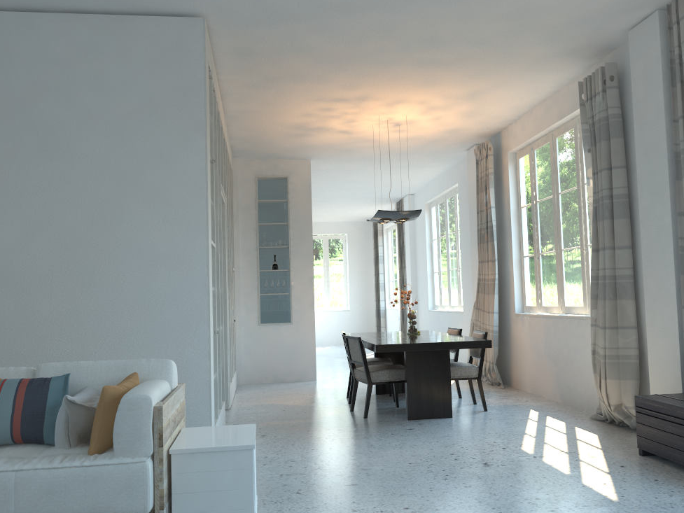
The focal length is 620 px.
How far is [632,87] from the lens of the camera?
4.93 metres

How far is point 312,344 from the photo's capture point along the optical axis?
8.97 meters

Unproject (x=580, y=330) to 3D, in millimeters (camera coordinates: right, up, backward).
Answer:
(2327, -724, -6034)

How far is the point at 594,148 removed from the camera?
5.40 metres

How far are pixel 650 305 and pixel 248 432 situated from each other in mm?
3312

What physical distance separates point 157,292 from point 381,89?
317 centimetres

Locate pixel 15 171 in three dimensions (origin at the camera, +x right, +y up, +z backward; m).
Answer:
(-2.22, 0.58, -4.25)

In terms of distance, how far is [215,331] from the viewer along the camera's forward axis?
4919 millimetres

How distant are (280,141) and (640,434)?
5507 mm

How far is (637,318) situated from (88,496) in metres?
4.35

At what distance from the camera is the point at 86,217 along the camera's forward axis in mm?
4286

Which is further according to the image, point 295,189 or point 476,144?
point 295,189

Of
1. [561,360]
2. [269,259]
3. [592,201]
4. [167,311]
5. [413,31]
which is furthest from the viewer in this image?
[269,259]

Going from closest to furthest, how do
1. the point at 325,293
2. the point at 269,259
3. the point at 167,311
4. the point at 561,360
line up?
the point at 167,311, the point at 561,360, the point at 269,259, the point at 325,293

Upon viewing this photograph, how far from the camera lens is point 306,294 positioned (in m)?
9.02

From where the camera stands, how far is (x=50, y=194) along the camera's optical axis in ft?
14.0

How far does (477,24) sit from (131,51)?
8.47ft

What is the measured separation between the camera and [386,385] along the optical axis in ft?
24.4

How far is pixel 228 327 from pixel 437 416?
2455 millimetres

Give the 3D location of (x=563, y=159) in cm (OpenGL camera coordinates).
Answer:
(233, 102, -652)

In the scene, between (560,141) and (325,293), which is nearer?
(560,141)

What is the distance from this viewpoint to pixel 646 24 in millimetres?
4739

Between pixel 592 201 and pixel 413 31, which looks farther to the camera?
pixel 592 201
